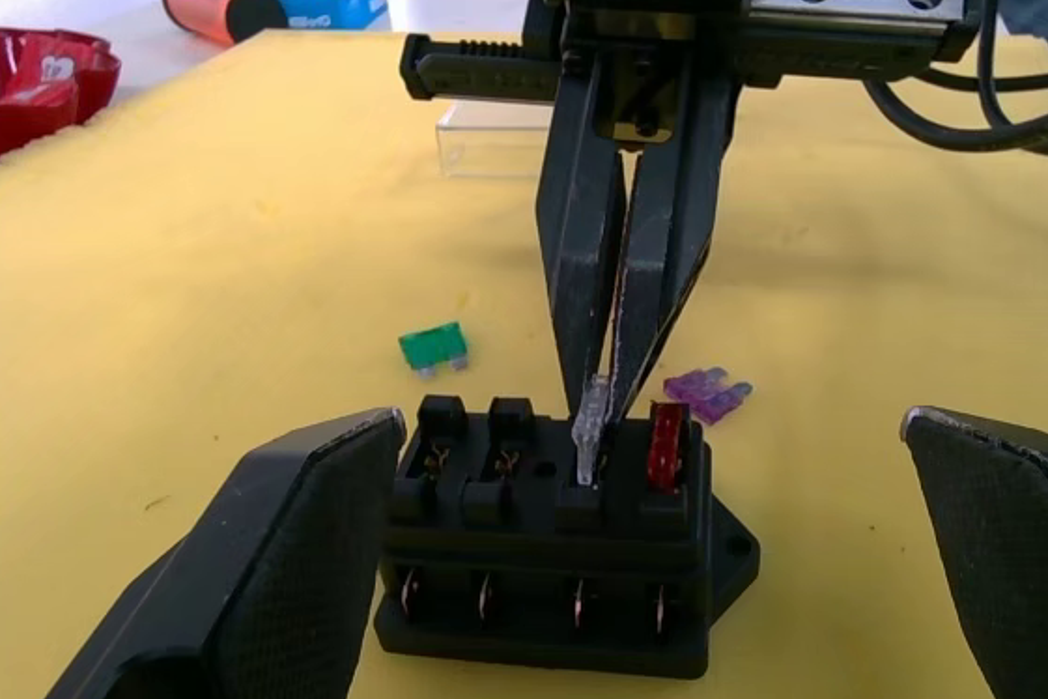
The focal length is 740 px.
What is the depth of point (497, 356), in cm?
21.2
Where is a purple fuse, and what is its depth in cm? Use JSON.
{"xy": [703, 389], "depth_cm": 19.3}
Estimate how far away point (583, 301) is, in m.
0.136
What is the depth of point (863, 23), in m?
0.137
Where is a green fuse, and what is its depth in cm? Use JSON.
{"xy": [438, 346], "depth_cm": 21.6}
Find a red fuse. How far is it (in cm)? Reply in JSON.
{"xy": [665, 413], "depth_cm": 13.7}
